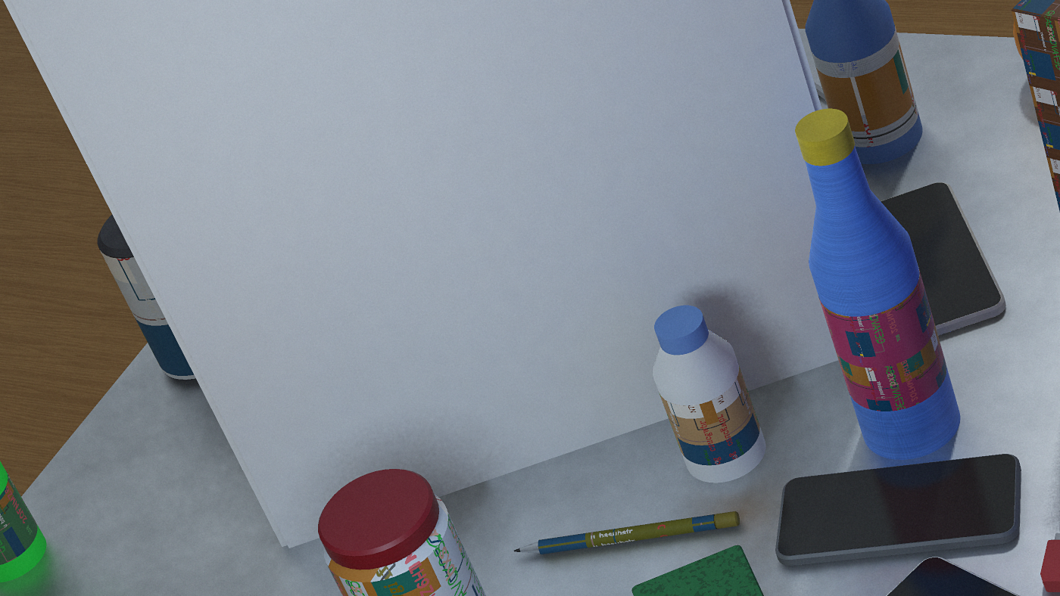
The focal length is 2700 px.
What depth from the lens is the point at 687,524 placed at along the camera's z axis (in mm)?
1618

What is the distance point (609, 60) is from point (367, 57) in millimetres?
139

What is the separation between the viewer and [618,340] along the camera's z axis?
65.71 inches

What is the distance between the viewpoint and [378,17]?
151.2 centimetres

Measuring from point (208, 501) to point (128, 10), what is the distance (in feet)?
1.381

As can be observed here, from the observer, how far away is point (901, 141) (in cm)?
184.0

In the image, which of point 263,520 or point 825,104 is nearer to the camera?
point 263,520

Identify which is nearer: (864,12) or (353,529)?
(353,529)

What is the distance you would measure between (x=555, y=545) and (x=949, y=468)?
242mm

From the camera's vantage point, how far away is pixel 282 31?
4.950ft

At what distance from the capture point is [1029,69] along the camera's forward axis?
5.174 feet

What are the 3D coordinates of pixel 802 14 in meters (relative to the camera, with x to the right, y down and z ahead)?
(0.350, -0.364, 3.468)

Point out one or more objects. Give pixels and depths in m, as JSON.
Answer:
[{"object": "bottle", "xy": [874, 301], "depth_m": 1.539}, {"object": "phone", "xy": [899, 510], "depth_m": 1.572}]

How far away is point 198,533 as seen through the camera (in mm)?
1766

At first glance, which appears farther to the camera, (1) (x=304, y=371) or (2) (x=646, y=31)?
(1) (x=304, y=371)

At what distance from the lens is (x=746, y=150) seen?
160.1 cm

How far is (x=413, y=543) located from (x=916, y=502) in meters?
0.297

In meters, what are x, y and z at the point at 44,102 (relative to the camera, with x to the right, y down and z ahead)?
(-0.701, -0.283, 3.899)
